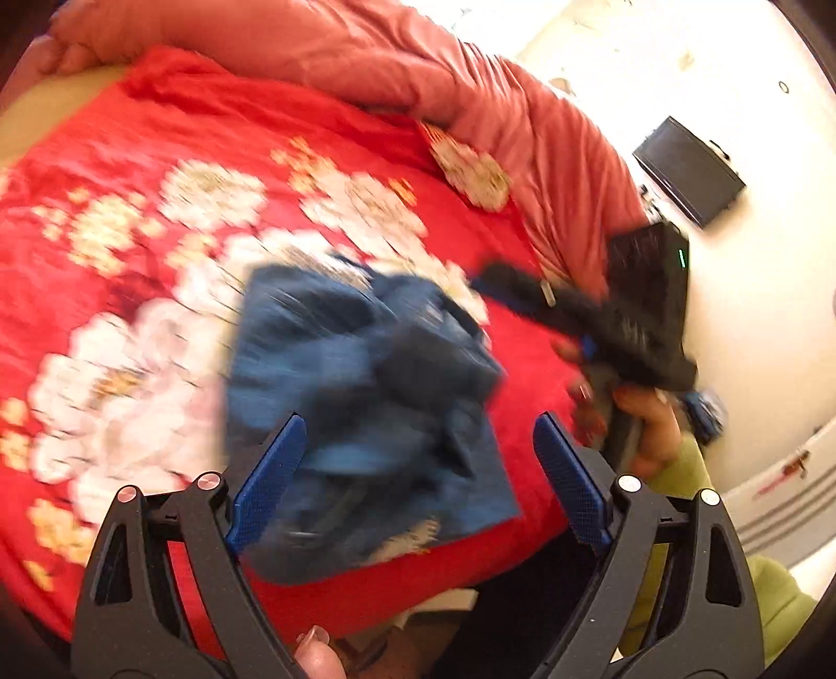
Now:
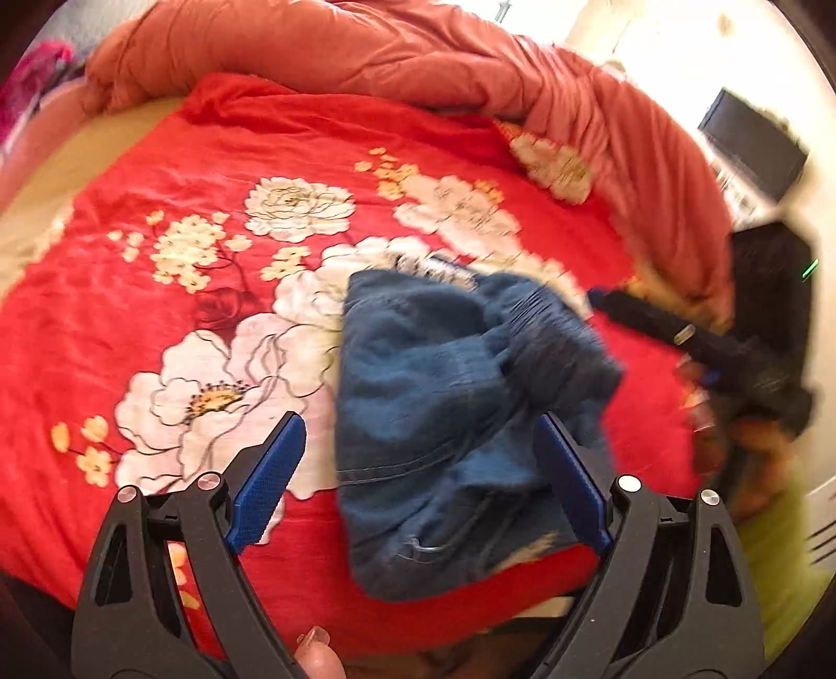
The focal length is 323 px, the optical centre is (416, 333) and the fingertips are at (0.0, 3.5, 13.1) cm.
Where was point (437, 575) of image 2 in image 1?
[312, 560]
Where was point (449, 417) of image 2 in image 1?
[324, 411]
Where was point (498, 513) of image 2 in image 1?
[370, 503]
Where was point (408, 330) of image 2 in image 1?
[295, 326]
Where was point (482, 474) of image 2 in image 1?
[354, 466]
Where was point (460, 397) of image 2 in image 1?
[334, 393]
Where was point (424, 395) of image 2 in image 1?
[302, 390]
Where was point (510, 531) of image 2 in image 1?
[386, 521]
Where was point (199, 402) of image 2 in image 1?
[104, 386]
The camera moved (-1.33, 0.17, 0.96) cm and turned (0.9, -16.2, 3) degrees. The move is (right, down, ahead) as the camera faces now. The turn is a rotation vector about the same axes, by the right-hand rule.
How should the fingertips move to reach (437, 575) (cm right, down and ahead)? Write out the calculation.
In image 1: (312, 560)
Lens distortion: too large to triangulate
Depth by eye ~ 11.1 cm
Right of the camera ~ 0.9 cm
Down from the camera ~ 10.6 cm
Offset = (right, down, depth) - fingertips = (0.9, 10.6, 11.1) - (0.0, 3.5, 13.1) = (0.9, 7.1, -2.0) cm
If I closed now, would that point be between the fingertips? no
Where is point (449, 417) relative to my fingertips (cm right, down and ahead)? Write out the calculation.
In image 1: (324, 411)
Lens distortion: too large to triangulate
Depth by eye ~ 14.5 cm
Right of the camera = (x - centre x) * depth / focal length = (449 - 416) * 14.5 / 323 = 1.5 cm
Down from the camera = (y - centre y) * depth / focal length = (417 - 333) * 14.5 / 323 = 3.8 cm
Offset = (right, down, depth) - fingertips = (1.5, 3.8, 14.5) - (0.0, 3.5, 13.1) = (1.5, 0.3, 1.4) cm
If I closed now, would that point be between the fingertips? maybe
